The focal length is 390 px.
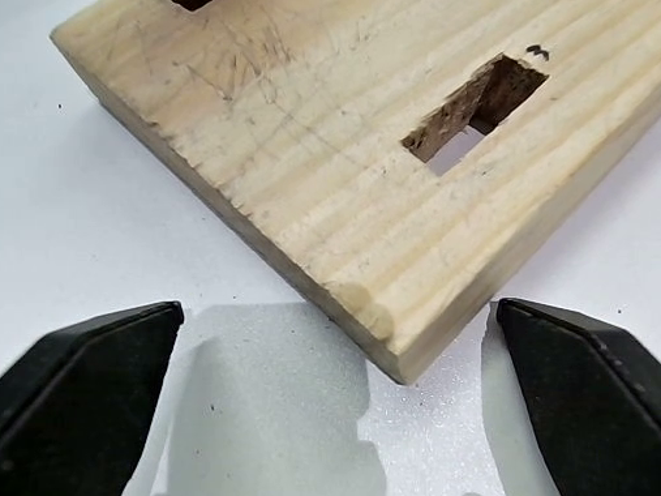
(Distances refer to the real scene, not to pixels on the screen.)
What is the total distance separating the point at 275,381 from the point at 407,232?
0.164 feet

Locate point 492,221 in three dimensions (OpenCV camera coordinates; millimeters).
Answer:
(33, -5, 81)

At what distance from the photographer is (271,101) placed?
104 mm

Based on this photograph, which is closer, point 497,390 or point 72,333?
point 72,333

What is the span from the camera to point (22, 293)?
0.375 feet

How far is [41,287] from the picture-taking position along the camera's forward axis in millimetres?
115

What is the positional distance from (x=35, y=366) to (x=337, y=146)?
72mm

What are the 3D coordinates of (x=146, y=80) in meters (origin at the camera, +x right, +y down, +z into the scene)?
(-0.049, -0.045, 0.112)

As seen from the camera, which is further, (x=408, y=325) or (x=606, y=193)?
(x=606, y=193)

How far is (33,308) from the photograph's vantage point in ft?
0.366

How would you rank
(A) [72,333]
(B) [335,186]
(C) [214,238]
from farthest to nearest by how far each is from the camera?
(C) [214,238], (B) [335,186], (A) [72,333]

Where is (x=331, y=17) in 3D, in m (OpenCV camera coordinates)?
(0.000, -0.063, 0.117)

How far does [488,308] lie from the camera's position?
0.101 meters

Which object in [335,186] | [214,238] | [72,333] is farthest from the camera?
[214,238]

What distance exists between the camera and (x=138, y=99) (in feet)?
0.358

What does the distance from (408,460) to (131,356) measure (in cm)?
6.4

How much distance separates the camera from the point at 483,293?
3.53 inches

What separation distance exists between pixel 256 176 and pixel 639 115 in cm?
9.2

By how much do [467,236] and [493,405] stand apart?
42 mm

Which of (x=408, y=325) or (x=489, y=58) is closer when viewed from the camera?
(x=408, y=325)

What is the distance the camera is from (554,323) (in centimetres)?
7.4

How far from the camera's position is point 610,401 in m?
0.058
